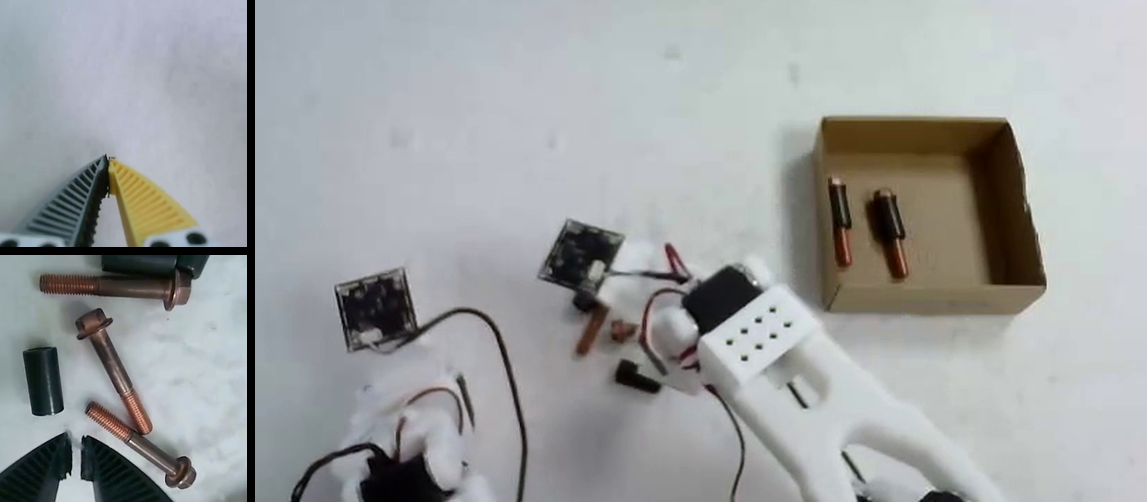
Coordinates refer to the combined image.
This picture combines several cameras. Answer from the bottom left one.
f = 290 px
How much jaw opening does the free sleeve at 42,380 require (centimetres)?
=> 1.7 centimetres.
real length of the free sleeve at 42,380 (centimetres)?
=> 3.5 centimetres.
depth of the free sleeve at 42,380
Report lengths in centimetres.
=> 14.8 centimetres.
